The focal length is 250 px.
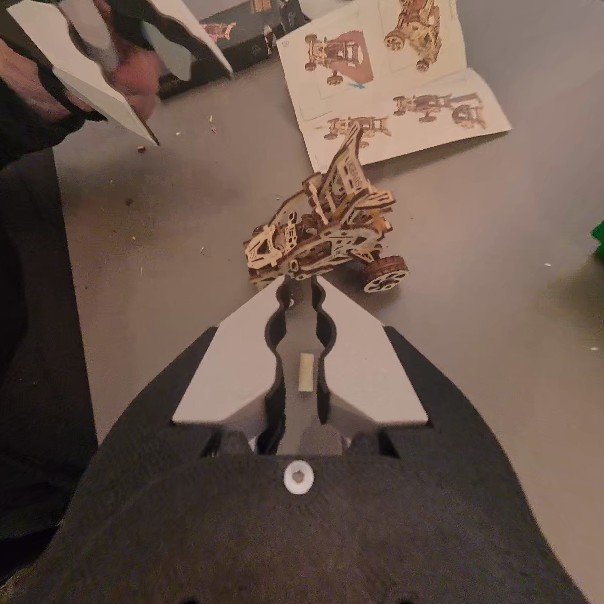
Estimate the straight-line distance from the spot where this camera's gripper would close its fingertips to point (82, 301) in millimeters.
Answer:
241

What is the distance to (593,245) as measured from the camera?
0.17 m

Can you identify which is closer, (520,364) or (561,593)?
(561,593)

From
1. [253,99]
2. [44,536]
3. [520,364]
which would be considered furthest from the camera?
[44,536]

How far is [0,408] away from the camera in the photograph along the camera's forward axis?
237mm

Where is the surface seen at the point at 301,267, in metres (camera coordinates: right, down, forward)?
(0.000, -0.024, 0.177)

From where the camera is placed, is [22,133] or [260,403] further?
[22,133]

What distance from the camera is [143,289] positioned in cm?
24.1

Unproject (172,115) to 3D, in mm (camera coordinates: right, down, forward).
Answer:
(-167, -240, 326)

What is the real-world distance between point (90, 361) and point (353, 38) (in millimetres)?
387

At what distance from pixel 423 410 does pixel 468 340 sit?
4.96 inches

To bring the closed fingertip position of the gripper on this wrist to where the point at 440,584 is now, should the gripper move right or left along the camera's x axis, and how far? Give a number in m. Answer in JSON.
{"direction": "right", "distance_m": 0.020}

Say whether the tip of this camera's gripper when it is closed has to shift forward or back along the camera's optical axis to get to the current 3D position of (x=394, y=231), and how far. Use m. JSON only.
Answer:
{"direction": "forward", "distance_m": 0.051}

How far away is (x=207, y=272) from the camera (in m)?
0.23

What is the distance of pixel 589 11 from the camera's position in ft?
0.76

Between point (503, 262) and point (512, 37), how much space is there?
0.24 m

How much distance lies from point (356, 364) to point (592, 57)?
1.147ft

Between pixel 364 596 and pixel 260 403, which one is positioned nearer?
pixel 364 596

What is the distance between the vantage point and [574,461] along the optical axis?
134 millimetres

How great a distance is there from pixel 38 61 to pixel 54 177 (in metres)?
0.25

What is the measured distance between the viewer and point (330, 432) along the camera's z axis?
165 millimetres

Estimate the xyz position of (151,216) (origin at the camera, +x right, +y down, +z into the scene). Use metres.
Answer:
(-0.162, -0.092, 0.273)

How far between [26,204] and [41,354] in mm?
224

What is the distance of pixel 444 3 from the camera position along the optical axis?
0.23 metres

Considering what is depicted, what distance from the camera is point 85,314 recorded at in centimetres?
24.6

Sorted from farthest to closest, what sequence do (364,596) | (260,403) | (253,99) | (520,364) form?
(253,99) → (520,364) → (260,403) → (364,596)

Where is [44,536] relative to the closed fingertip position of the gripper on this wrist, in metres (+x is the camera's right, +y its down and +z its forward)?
(-0.331, 0.315, 0.172)
